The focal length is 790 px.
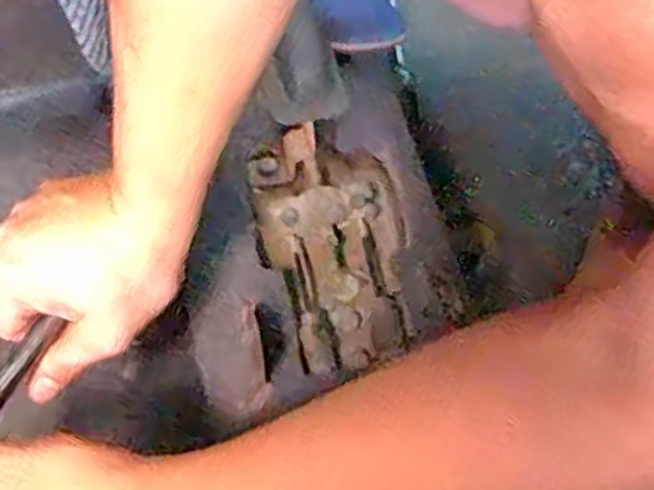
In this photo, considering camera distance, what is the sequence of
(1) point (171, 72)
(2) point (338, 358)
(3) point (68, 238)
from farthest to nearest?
(2) point (338, 358), (3) point (68, 238), (1) point (171, 72)

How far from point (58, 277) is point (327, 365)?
16.6 cm

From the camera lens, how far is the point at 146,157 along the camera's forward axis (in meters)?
0.383

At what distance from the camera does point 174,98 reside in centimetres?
35.4

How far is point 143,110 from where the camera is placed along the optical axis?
1.200 feet

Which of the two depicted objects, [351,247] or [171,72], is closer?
[171,72]

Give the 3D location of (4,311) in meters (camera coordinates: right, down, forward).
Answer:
(-0.170, 0.035, 0.418)

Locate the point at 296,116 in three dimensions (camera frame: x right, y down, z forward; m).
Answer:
(-0.019, -0.080, 0.489)

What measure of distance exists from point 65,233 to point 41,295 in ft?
0.122

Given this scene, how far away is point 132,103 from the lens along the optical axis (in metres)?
0.367

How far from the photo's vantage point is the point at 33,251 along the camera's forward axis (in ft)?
1.319

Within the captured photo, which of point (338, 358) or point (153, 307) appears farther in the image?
point (338, 358)

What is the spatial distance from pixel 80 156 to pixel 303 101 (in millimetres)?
226

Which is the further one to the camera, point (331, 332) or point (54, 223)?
point (331, 332)

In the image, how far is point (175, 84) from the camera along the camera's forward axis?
0.348 m

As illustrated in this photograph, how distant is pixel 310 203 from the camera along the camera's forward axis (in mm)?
513

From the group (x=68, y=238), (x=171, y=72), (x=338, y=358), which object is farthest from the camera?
(x=338, y=358)

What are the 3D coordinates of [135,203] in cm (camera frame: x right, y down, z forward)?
(-9.6, -2.1, 39.8)

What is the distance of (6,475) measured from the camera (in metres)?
0.372

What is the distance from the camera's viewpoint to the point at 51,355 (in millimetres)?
435

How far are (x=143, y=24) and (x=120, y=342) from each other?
7.02 inches

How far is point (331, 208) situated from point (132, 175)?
158 mm

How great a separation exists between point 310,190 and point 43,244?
17.8 cm
